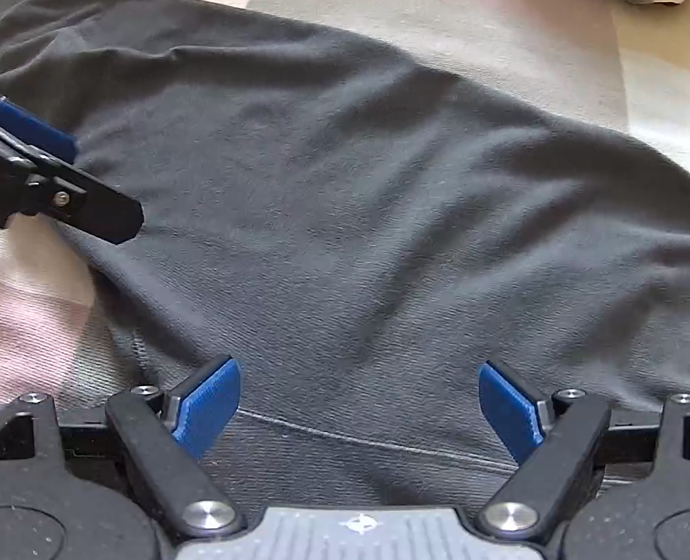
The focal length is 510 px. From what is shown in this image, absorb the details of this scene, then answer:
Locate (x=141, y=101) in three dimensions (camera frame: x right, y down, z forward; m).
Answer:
(-0.112, -0.096, 0.253)

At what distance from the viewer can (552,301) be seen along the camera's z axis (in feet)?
0.639

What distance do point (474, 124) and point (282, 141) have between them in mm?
94

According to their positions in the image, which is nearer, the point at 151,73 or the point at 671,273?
the point at 671,273

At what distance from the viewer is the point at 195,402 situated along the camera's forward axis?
0.102m

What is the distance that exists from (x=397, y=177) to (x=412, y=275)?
50 millimetres

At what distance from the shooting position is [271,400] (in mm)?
184

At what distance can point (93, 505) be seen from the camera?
5.6 cm

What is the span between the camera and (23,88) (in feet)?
0.797

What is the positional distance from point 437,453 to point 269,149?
156mm

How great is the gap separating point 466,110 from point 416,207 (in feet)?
0.208

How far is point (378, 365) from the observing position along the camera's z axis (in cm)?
18.9

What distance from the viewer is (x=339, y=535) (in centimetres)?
5.6

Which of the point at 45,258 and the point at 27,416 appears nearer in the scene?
the point at 27,416

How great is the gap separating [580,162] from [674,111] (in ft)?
0.351

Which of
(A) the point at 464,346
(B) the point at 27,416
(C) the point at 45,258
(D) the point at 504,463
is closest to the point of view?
(B) the point at 27,416

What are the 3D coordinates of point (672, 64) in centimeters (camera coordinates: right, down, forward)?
(22.6, -14.6, 27.8)

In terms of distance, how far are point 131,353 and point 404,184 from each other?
13.9 centimetres

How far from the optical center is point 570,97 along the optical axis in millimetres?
258

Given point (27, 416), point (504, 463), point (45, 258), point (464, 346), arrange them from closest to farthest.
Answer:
1. point (27, 416)
2. point (504, 463)
3. point (464, 346)
4. point (45, 258)

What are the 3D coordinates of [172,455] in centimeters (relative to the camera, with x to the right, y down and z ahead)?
(-2.7, 2.7, 7.2)

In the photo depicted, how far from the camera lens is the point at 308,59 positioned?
0.838ft

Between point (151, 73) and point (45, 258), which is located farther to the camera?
point (151, 73)
